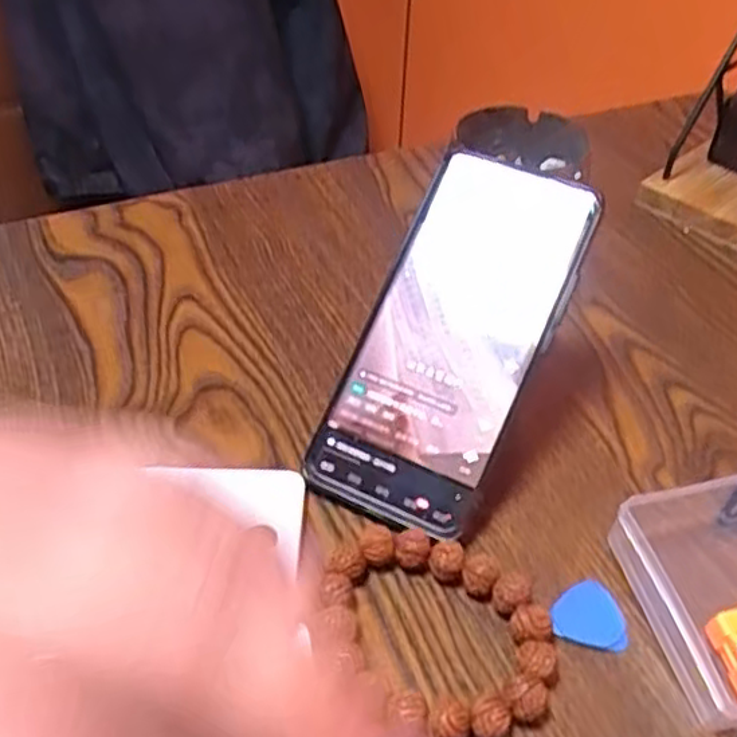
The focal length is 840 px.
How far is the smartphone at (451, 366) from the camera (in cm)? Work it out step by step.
Edges: (528, 169), (372, 517)
Real size parallel to the image plane ≈ 16.2 cm
Size in the image = √((528 − 372)² + (517 − 169)²) = 381 px
Depth = focal length × real size ÷ size in the image = 840 × 16.2 ÷ 381 = 35.7 cm
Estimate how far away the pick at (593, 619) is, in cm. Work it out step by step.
Edges: (550, 615), (623, 615)
Real size parallel to the image plane ≈ 2.8 cm
Size in the image = 623 − 550 = 73 px
Depth = focal length × real size ÷ size in the image = 840 × 2.8 ÷ 73 = 32.2 cm
